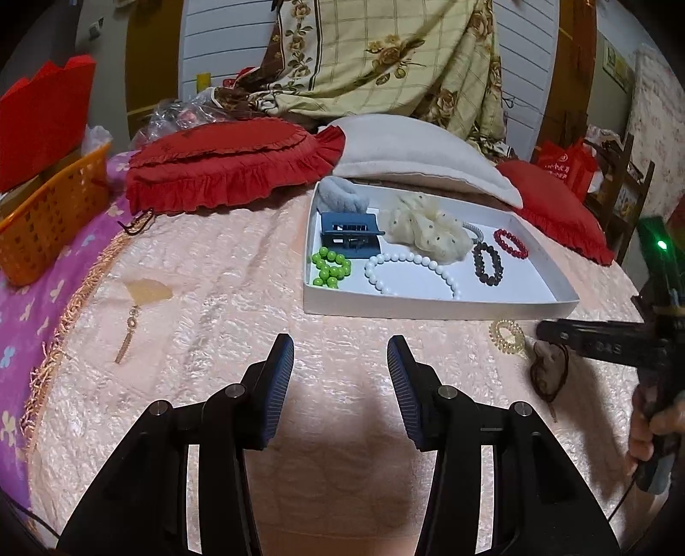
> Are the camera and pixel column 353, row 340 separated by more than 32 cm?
nope
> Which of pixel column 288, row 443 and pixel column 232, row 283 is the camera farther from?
pixel column 232, row 283
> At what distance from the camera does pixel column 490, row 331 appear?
22.2 cm
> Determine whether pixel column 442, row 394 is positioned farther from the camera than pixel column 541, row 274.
nope
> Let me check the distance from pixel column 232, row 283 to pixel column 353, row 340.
12.3 cm
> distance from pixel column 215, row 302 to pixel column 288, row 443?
13.5 cm
